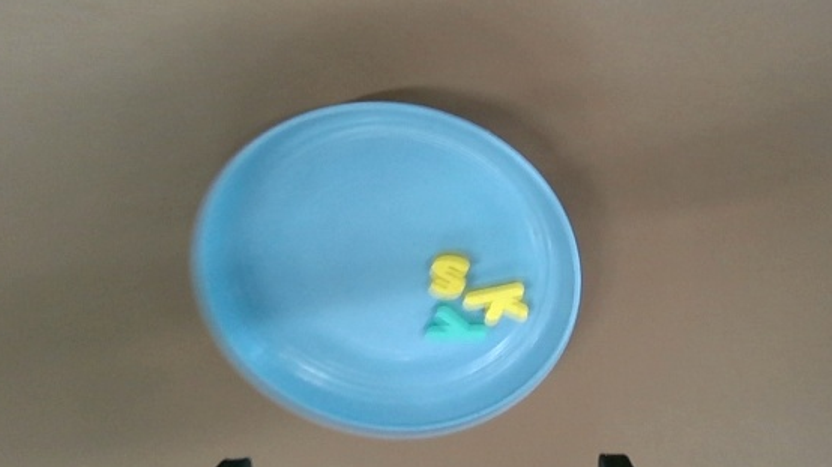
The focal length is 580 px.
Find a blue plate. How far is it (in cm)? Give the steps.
Location: (329, 218)
Edge pixels: (194, 269), (578, 269)
Size in pixels = 578 - 194 = 384 px
True size ≈ 19.6 cm
Depth = focal length * true size / size in pixels = 580 * 19.6 / 384 = 29.6 cm
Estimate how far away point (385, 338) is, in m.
0.337
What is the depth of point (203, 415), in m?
0.374
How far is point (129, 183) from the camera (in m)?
0.301
